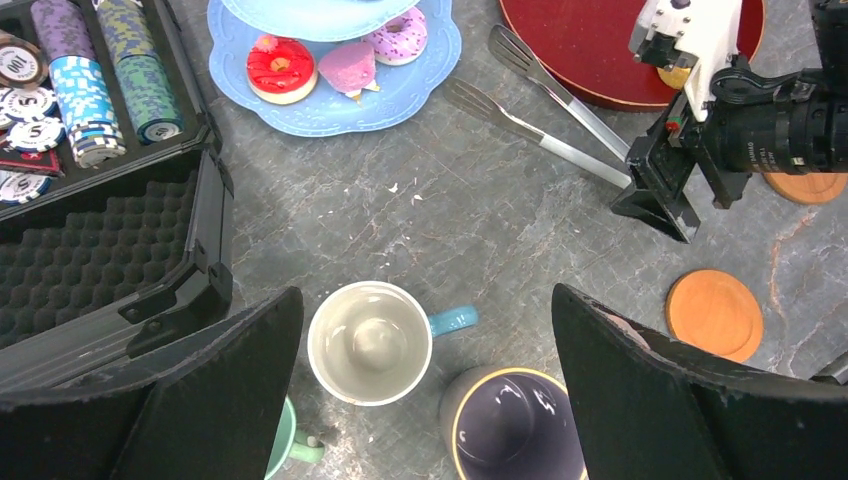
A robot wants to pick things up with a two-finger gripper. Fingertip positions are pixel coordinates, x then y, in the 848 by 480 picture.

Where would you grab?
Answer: [[383, 410], [397, 283]]

